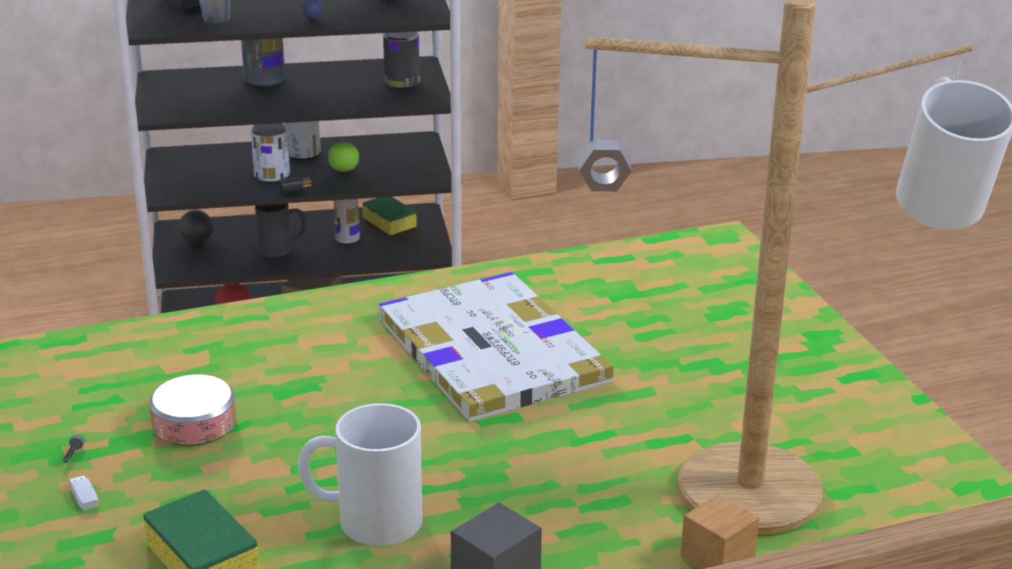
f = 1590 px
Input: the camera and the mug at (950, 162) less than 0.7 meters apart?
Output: No
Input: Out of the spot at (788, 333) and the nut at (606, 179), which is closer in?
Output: The nut at (606, 179)
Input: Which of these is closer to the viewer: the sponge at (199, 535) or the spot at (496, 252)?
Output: The sponge at (199, 535)
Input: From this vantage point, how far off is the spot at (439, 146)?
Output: 3.47 meters
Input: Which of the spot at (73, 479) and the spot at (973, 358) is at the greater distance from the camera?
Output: The spot at (973, 358)
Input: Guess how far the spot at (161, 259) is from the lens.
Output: 3.38 meters
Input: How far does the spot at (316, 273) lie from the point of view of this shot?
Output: 3.33 meters
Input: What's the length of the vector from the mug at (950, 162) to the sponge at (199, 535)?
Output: 0.72 meters
